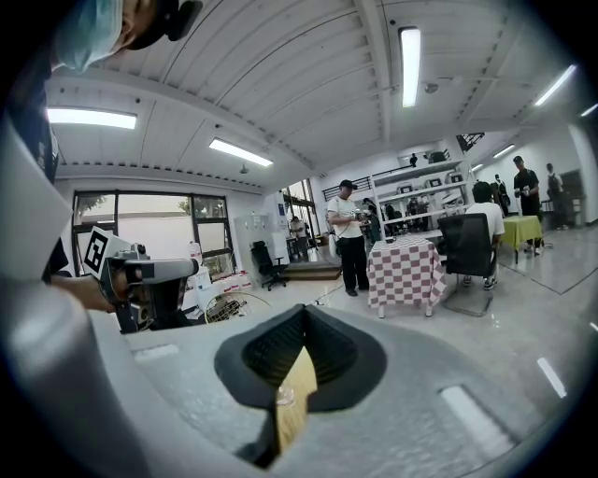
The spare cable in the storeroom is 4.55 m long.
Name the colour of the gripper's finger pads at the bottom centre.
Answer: Black
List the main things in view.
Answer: People, tables, chairs, shelves, windows, ceiling lights
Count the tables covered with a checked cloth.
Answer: There is one table covered with a checked cloth.
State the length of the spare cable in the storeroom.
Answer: 4.55 m
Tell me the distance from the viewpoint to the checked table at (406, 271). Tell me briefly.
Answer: Looking through the camera, the checked table at (406, 271) is about 3.8 feet away.
